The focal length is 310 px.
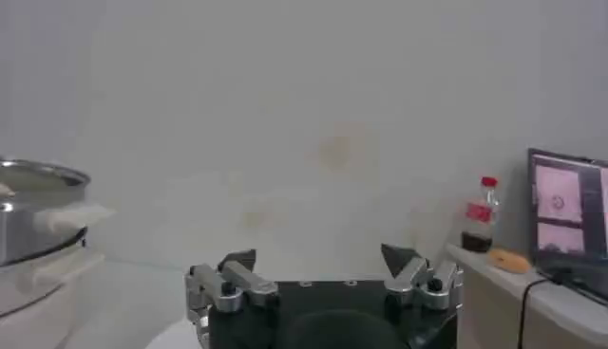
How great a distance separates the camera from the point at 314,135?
2.255 feet

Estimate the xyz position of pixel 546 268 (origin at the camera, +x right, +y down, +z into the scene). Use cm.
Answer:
(44.1, 16.5, 56.1)

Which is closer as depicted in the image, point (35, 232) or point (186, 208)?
point (35, 232)

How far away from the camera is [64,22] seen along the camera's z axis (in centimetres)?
65.2

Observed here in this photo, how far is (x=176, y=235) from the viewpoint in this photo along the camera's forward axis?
690mm

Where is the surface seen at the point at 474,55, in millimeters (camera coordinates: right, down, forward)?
(378, -278, 689)

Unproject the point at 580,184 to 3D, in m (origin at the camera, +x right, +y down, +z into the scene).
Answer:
(0.633, 0.012, 0.705)

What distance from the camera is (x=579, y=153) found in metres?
0.74

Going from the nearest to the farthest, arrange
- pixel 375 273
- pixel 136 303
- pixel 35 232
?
pixel 35 232 → pixel 136 303 → pixel 375 273

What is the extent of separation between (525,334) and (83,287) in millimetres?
747

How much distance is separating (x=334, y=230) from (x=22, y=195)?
1.790 ft

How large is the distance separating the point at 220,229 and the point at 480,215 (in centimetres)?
56.9

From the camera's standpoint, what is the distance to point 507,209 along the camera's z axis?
73.9 centimetres

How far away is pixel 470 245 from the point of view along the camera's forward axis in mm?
675

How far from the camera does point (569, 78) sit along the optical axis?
0.71 meters

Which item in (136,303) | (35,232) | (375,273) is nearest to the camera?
(35,232)

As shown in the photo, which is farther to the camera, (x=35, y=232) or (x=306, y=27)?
(x=306, y=27)

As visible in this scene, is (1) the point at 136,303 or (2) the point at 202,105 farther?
(2) the point at 202,105

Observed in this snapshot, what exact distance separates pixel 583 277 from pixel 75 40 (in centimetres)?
109.8

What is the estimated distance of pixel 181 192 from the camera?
0.68 m

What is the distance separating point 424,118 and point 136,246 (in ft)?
2.32

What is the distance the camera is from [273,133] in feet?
2.24

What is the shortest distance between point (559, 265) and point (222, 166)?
752mm
